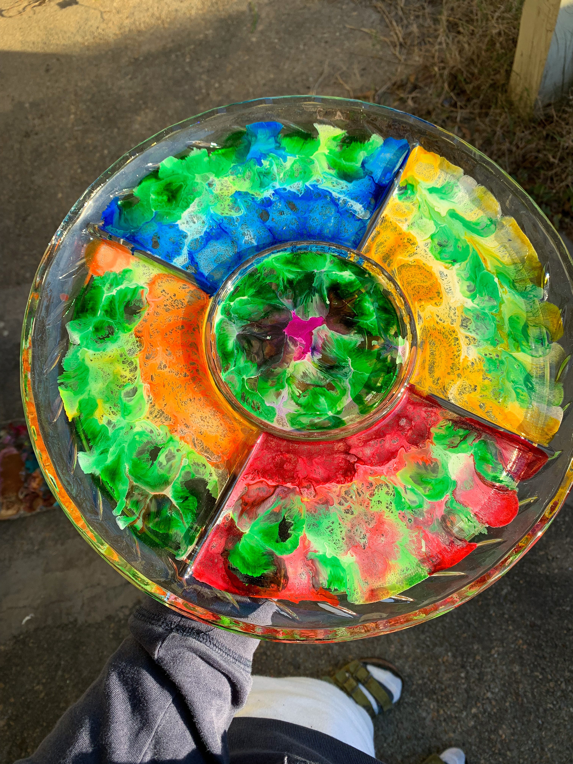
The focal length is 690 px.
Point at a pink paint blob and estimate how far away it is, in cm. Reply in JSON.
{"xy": [302, 333], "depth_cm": 40.2}
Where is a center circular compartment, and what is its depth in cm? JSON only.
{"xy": [311, 341], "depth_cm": 40.2}
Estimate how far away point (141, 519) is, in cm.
40.5
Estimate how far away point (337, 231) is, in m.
0.41
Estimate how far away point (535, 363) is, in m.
0.41
